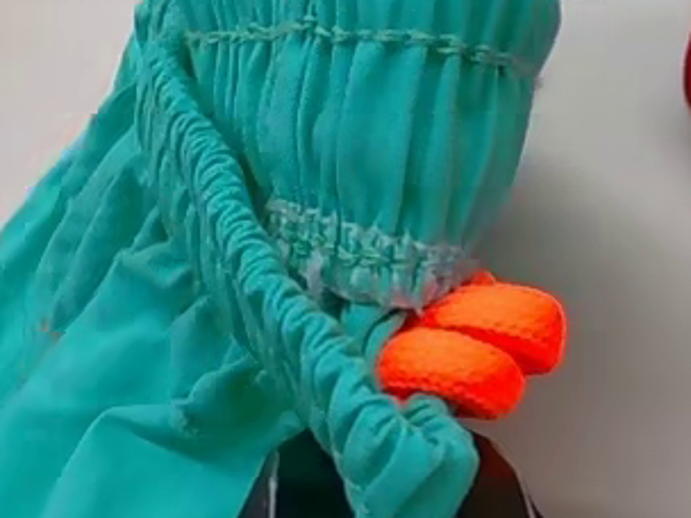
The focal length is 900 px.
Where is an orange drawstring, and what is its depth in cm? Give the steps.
Pixel: (489, 335)
Edges: (432, 305), (522, 395)
Span in the image = sqrt((522 - 432)^2 + (395 - 305)^2) = 127 px
Physical span ≈ 1.1 cm
Depth = focal length * physical span / span in the image = 900 * 1.1 / 127 = 7.8 cm
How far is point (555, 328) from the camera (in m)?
0.076
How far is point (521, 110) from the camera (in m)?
0.081
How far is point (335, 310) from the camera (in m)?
0.080
